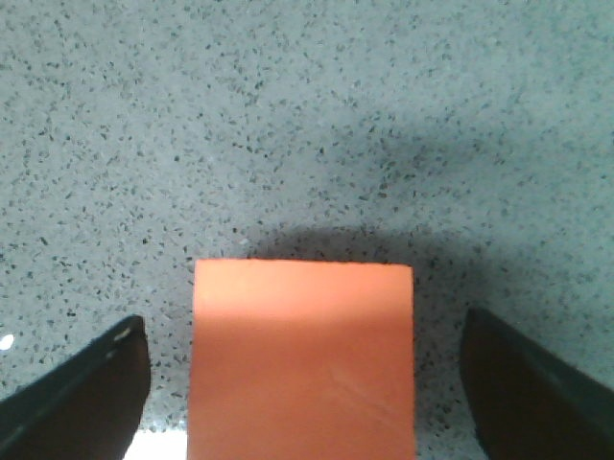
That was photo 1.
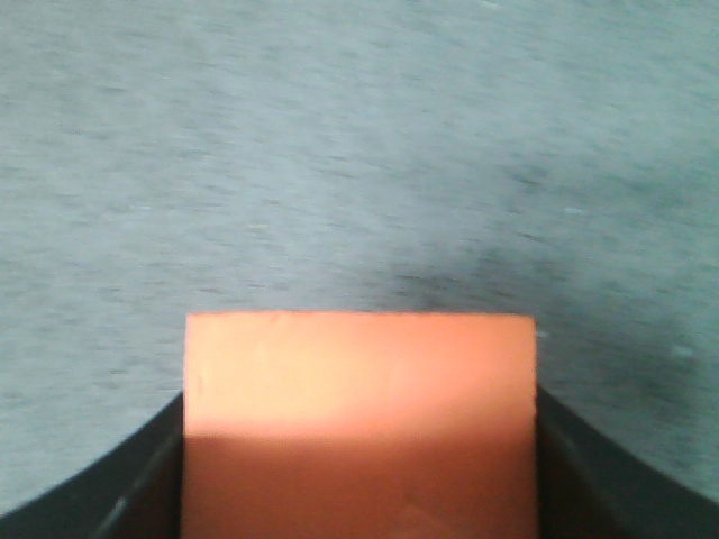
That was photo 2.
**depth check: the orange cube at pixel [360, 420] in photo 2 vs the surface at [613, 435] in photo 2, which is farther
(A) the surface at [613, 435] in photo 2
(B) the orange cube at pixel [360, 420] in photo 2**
A

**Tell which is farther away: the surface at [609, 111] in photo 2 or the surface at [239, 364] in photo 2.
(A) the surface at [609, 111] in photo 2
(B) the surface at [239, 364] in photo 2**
A

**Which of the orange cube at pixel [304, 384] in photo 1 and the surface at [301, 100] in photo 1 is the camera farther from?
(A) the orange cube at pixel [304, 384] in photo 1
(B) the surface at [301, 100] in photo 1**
B

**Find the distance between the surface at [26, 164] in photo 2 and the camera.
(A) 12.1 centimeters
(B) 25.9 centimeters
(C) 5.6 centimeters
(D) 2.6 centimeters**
B

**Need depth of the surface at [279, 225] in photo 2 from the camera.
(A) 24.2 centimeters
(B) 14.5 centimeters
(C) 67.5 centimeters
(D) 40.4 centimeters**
A

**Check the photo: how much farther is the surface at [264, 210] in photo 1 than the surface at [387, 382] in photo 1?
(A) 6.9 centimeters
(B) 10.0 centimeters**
A

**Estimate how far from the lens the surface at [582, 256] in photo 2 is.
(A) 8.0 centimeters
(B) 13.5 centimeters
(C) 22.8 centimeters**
C

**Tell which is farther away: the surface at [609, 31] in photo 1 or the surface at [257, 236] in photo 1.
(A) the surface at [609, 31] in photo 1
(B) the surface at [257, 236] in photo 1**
A

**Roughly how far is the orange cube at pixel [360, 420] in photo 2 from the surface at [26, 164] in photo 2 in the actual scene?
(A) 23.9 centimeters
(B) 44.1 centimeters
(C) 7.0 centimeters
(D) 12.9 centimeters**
A

